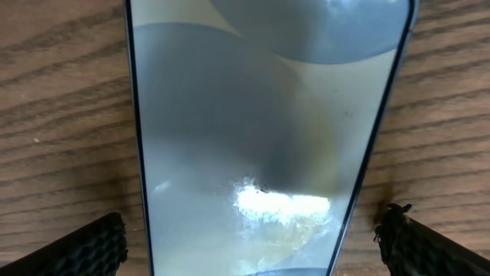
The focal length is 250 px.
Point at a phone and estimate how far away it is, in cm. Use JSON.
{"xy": [264, 73], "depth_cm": 7.2}
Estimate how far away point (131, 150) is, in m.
0.09
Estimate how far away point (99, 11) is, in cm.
7.2
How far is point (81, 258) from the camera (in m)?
0.07
